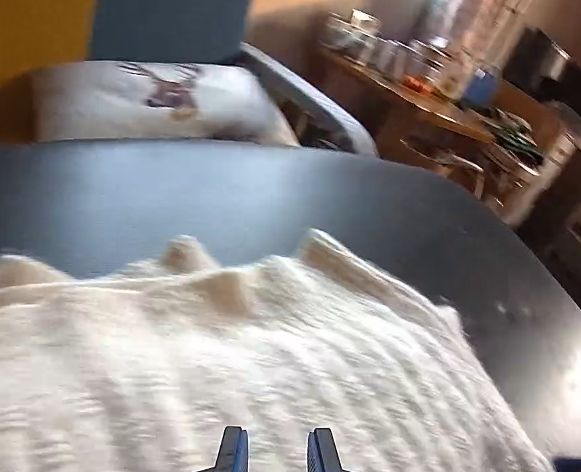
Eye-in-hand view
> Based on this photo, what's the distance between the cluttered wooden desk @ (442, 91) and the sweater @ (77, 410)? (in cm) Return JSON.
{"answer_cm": 158.3}
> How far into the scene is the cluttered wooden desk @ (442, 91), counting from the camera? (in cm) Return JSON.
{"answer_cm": 143.4}
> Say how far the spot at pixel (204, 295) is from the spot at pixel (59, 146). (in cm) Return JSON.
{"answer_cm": 24.7}
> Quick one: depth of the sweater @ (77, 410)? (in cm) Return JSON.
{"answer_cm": 15.6}
